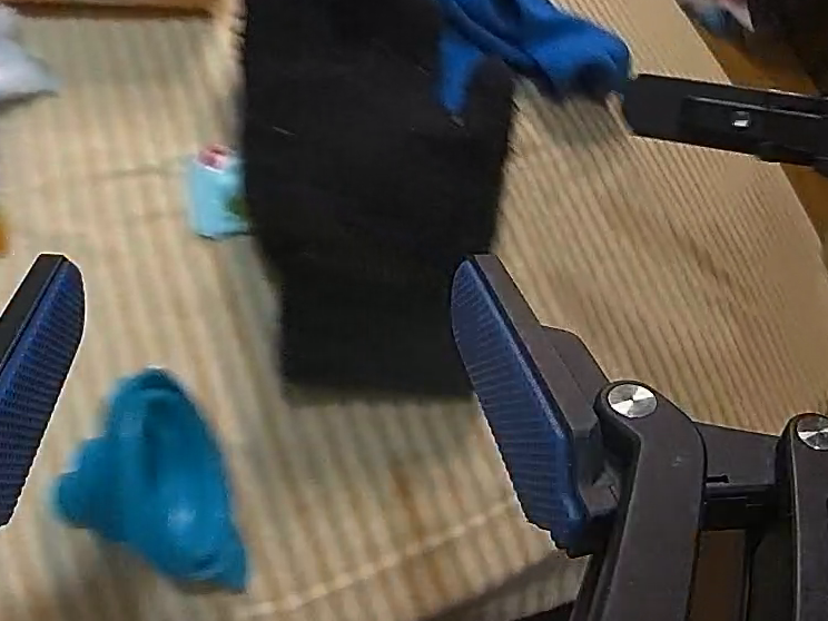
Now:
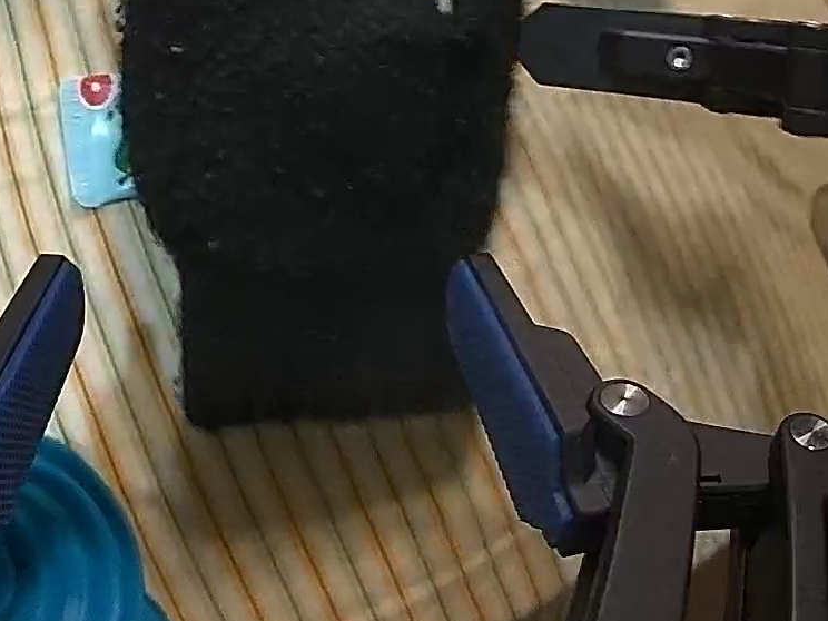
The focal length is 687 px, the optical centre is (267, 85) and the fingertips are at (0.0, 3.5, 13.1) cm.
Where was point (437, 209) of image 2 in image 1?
[450, 254]
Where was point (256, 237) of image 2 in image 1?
[331, 263]
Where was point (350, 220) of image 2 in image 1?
[393, 255]
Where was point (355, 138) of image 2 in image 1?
[398, 200]
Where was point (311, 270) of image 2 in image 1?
[368, 285]
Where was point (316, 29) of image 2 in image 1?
[374, 125]
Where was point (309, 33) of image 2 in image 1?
[369, 128]
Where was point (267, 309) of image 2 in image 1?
[340, 307]
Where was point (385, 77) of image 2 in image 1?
[419, 161]
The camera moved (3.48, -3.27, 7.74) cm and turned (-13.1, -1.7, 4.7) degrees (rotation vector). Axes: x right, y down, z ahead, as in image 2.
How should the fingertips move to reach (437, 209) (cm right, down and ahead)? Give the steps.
Match in image 1: (450, 254)
Lens distortion: small
Without the rotation = (450, 254) rotated by (13.1, 1.7, -4.7) degrees = (474, 79)
Parallax in y = 79 − 209 = -130 px
Pixels from centre = 79 − 85 = -6 px
Depth = (focal length × move down − pixels from centre × move ahead) ÷ parallax = (687 × (-3.27) − (-6) × 7.74) ÷ (-130) = (-2246.49 − (-46.44)) ÷ (-130) = -2200.05 ÷ (-130) = 16.9 cm
Right of the camera ≈ 4.3 cm
Down from the camera ≈ 3.2 cm
From the fingertips = (right, down, depth) − fingertips = (4.3, 3.2, 16.9) − (0.0, 3.5, 13.1) = (4.3, -0.3, 3.8) cm
Would the fingertips close on that exact spot? no
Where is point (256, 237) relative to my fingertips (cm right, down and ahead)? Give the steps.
Match in image 1: (331, 263)
Lens distortion: small
Without the rotation = (331, 263) rotated by (13.1, 1.7, -4.7) degrees = (357, 96)
Parallax in y = 96 − 237 = -141 px
Pixels from centre = 96 − 85 = 11 px
Depth = (focal length × move down − pixels from centre × move ahead) ÷ parallax = (687 × (-3.27) − 11 × 7.74) ÷ (-141) = (-2246.49 − 85.14) ÷ (-141) = -2331.63 ÷ (-141) = 16.5 cm
Right of the camera = (x − centre x) × depth ÷ focal length = (256 − 267) × 16.5 ÷ 687 = -0.3 cm
Down from the camera = (y − centre y) × depth ÷ focal length = (237 − 85) × 16.5 ÷ 687 = 3.7 cm
From the fingertips = (right, down, depth) − fingertips = (-0.3, 3.7, 16.5) − (0.0, 3.5, 13.1) = (-0.3, 0.2, 3.4) cm
Would the fingertips close on that exact spot? no
